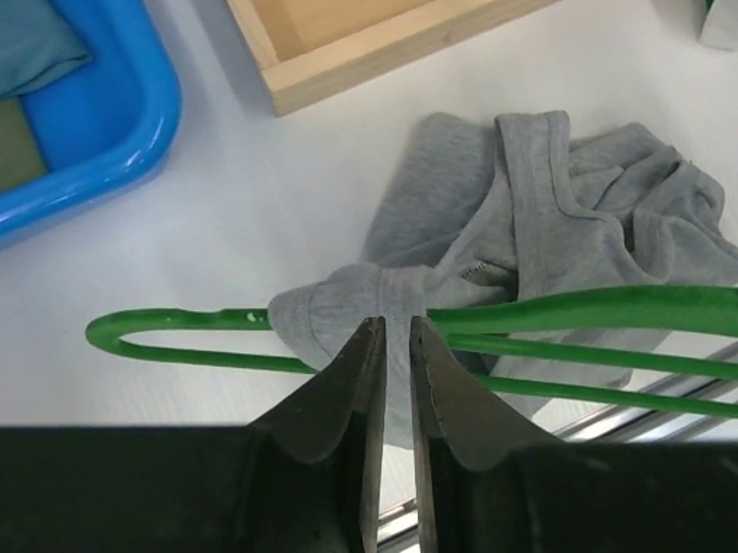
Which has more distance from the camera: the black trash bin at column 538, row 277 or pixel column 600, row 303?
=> Not found
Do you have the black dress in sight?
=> No
